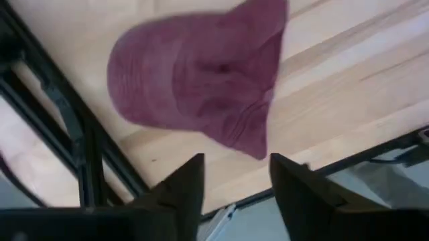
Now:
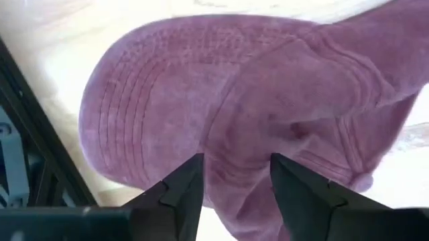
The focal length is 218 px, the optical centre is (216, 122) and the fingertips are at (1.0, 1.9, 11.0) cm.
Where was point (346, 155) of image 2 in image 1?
[254, 79]
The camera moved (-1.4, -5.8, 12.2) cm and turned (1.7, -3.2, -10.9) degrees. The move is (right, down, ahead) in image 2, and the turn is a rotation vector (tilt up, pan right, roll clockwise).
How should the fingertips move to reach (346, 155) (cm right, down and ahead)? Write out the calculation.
In image 1: (254, 79)
Lens distortion: small
Without the rotation = (254, 79) rotated by (-1.7, 3.2, 10.9) degrees = (273, 94)
Disparity in x = 273 - 346 = -73 px
Pixels from centre = 273 - 216 = 57 px
Depth = (focal length · move right - pixels from centre · move ahead) / disparity = (218 · (-1.4) - 57 · 12.2) / (-73) = (-305.2 - 695.4) / (-73) = -1000.6 / (-73) = 13.7 cm
Right of the camera = (x - centre x) · depth / focal length = (346 - 216) · 13.7 / 218 = 8.2 cm
Down from the camera = (y - centre y) · depth / focal length = (155 - 122) · 13.7 / 218 = 2.1 cm
Offset = (right, down, depth) - fingertips = (8.2, 2.1, 13.7) - (1.0, 1.9, 11.0) = (7.2, 0.2, 2.7) cm
Is that point where the fingertips would close? no
